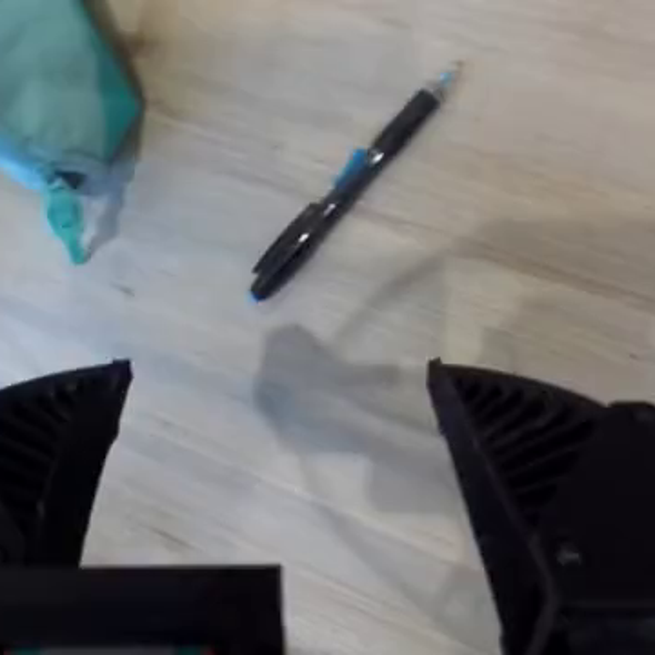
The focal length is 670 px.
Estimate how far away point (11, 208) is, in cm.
37.6
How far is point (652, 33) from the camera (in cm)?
28.6
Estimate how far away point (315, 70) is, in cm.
32.4
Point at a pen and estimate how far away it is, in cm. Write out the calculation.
Location: (342, 191)
Opposite edges: (251, 297), (443, 73)
Apparent size = √((443 − 251)² + (297 − 73)²) = 295 px
Real size ≈ 13.9 cm
Distance from the camera = focal length × real size / apparent size = 670 × 13.9 / 295 = 31.6 cm
